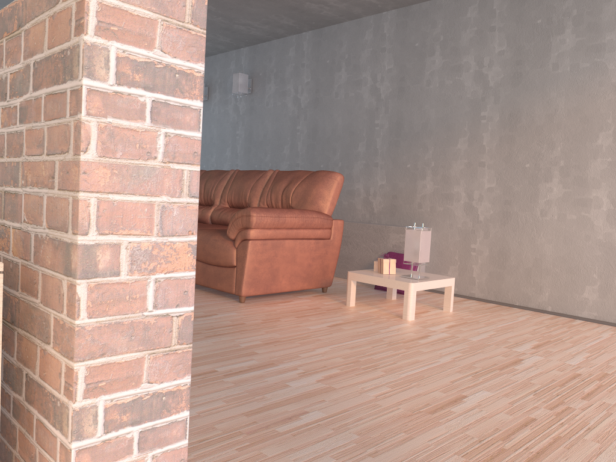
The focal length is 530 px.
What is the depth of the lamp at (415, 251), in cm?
359.5
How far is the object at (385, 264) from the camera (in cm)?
373.3
